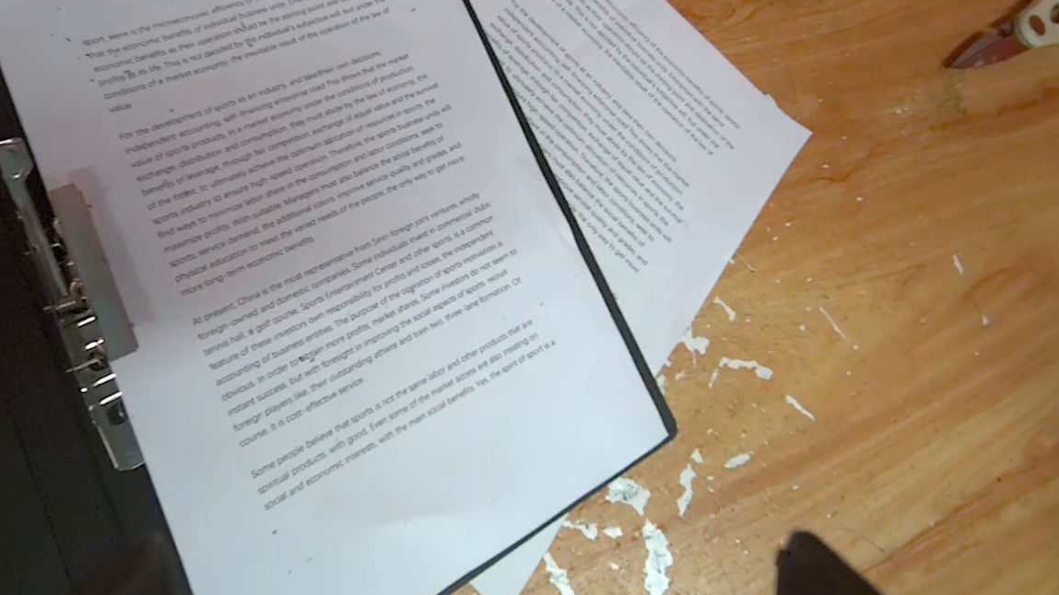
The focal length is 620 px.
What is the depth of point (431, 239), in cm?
30.0
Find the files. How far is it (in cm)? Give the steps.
Pixel: (337, 254)
Edges: (110, 359), (560, 194)
Apparent size = √((560 - 110)² + (359 - 194)²) = 479 px
Actual size ≈ 21.4 cm
Depth = focal length · actual size / apparent size = 620 · 21.4 / 479 = 27.7 cm
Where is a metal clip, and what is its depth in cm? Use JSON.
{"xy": [70, 273], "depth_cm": 25.7}
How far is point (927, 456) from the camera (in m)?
0.34
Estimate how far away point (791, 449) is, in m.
0.32
